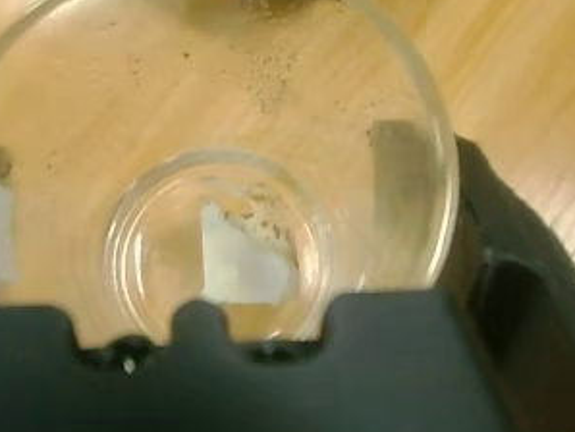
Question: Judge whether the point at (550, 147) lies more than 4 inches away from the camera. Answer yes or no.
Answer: Yes.

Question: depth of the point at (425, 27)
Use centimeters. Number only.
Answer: 21.3

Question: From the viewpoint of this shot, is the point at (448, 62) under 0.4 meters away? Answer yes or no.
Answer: Yes.

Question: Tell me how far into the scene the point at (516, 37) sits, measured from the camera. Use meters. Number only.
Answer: 0.209

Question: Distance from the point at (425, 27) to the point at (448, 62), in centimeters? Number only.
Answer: 1.6

